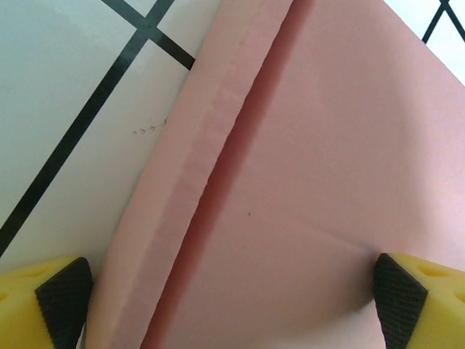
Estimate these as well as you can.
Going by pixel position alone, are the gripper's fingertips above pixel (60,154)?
no
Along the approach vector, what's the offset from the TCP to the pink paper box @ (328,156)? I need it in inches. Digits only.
0.3
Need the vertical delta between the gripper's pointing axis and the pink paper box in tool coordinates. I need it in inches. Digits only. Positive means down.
-1.3
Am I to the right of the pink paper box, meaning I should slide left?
no
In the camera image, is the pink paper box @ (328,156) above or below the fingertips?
above
